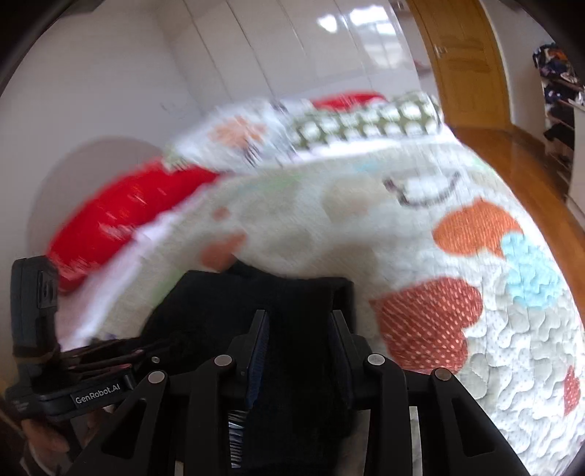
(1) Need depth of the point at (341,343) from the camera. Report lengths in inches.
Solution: 3.5 inches
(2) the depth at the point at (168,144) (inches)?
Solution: 63.2 inches
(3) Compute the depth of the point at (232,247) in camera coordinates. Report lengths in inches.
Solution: 13.3 inches
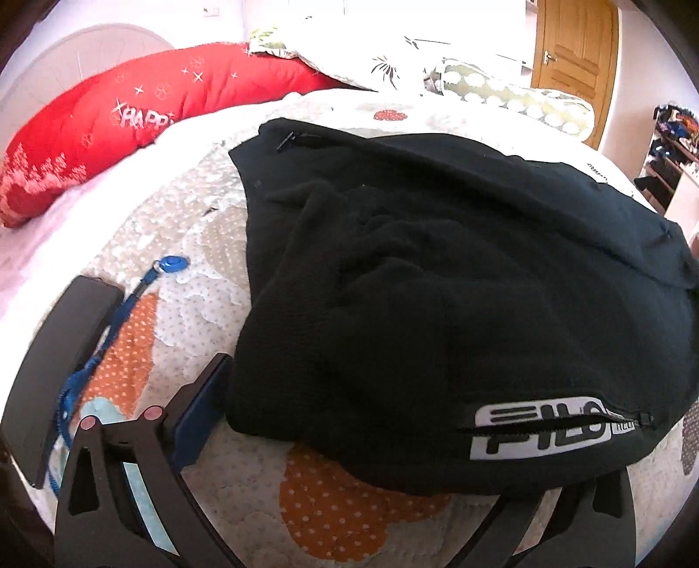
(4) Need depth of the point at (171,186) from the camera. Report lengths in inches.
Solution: 8.8 inches
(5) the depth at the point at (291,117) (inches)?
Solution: 13.2 inches
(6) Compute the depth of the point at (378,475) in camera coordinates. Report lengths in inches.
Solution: 2.6 inches
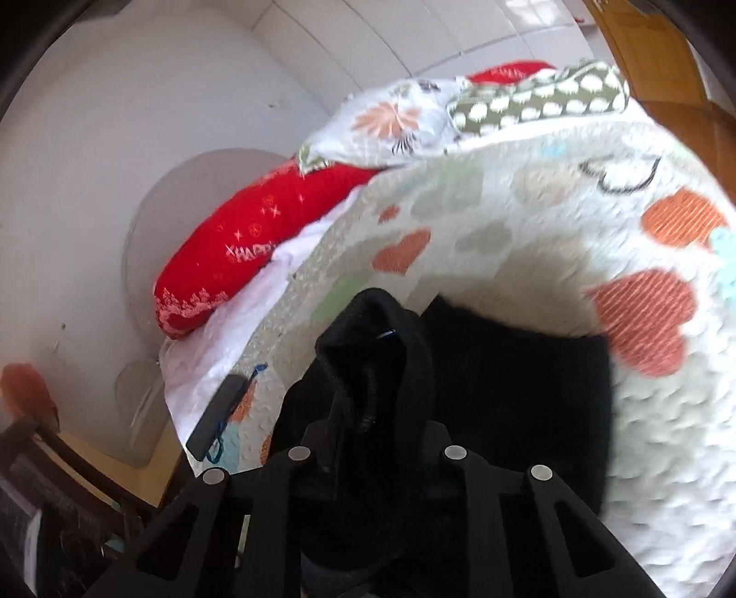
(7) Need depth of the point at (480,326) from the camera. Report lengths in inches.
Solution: 7.5 inches
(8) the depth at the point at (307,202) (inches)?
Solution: 28.2 inches
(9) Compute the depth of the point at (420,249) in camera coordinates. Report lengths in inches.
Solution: 13.6 inches
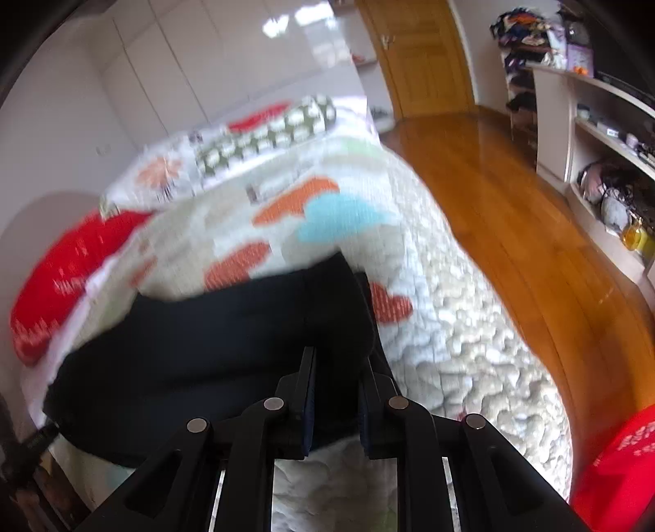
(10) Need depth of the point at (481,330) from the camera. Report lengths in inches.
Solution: 6.6 inches
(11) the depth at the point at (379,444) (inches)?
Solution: 2.5 inches
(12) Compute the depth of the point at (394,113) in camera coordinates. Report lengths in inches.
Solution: 82.9 inches
